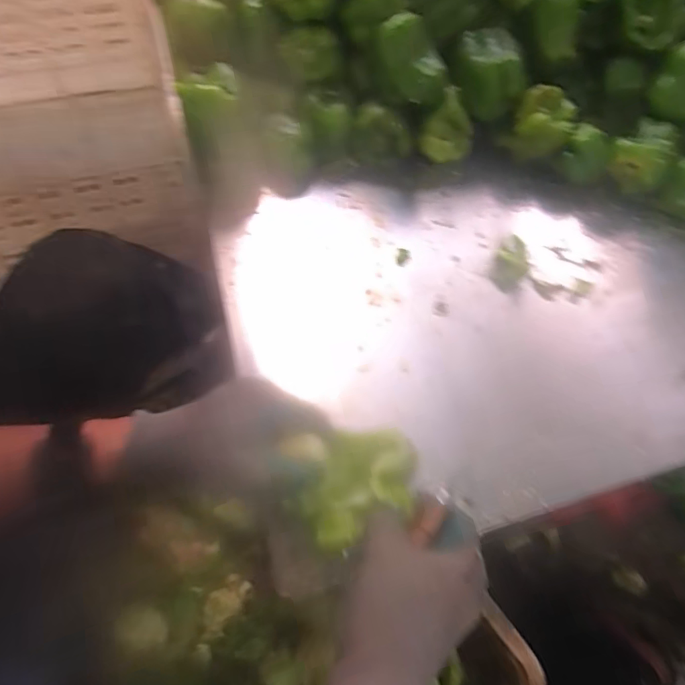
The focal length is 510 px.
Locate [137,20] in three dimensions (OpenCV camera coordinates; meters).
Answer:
(-0.190, -0.302, 0.472)

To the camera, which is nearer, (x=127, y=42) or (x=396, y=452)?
(x=396, y=452)

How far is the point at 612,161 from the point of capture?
0.621 m

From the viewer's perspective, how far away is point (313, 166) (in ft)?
2.158

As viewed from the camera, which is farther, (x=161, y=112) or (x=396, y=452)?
(x=161, y=112)

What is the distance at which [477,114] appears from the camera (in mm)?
634

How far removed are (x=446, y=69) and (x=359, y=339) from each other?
1.118 ft

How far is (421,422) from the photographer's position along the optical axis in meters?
0.515

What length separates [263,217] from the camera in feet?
2.038

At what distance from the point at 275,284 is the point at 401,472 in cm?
26.5

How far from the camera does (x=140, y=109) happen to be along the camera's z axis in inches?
21.63

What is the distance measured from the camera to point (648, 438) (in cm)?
49.1

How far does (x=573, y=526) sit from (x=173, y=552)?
60.9 cm

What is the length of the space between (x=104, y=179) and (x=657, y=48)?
27.18 inches

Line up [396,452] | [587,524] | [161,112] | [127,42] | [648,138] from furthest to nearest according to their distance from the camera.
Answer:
1. [587,524]
2. [648,138]
3. [161,112]
4. [127,42]
5. [396,452]

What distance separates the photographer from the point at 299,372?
0.548 meters

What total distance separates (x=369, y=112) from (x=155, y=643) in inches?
25.20

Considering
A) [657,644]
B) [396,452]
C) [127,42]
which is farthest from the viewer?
[657,644]

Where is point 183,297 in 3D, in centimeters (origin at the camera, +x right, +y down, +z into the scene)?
(-18.3, -5.4, 60.3)

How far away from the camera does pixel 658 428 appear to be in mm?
498

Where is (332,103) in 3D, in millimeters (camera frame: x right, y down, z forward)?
(-11, -297, 620)

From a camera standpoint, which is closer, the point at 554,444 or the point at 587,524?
the point at 554,444

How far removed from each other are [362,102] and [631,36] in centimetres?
35.5
